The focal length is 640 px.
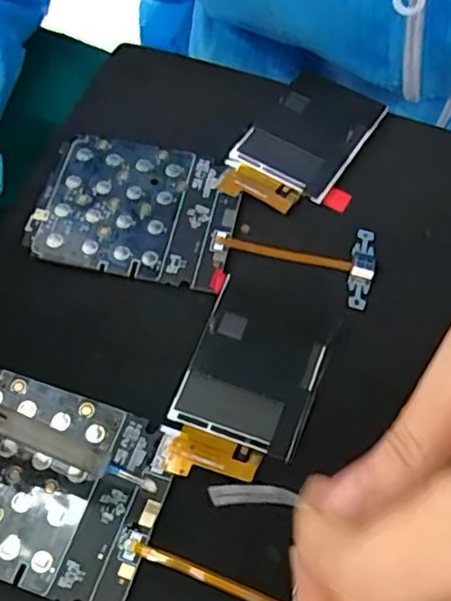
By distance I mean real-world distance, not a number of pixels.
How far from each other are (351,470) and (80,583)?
0.293 ft

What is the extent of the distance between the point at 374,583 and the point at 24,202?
0.196m

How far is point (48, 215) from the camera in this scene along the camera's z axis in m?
0.252

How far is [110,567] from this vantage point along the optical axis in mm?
188

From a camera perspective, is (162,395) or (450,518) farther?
(162,395)

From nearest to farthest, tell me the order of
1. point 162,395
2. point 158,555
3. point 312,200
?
point 158,555 < point 162,395 < point 312,200

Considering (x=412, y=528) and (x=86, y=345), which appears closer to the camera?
(x=412, y=528)

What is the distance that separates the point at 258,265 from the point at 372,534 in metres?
0.125

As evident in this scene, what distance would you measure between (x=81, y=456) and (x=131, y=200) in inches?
4.60

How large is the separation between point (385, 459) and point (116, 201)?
0.500ft

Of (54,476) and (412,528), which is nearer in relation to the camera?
(412,528)

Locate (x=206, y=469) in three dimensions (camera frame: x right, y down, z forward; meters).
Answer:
(-0.006, 0.054, 0.201)

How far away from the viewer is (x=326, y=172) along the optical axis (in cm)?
26.4

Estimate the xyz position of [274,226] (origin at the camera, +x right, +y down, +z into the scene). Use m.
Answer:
(0.019, -0.029, 0.254)

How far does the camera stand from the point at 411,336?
0.758 ft

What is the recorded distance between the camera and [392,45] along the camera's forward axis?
0.260m

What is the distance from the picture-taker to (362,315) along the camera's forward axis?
0.772 ft

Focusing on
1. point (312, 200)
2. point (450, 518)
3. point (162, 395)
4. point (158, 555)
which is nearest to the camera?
point (450, 518)

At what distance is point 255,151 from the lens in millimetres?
271

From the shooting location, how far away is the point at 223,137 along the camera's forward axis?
278mm

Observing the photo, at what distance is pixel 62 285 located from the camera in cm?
24.7

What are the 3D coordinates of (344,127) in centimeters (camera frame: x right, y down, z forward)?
(4.9, -7.1, 27.5)
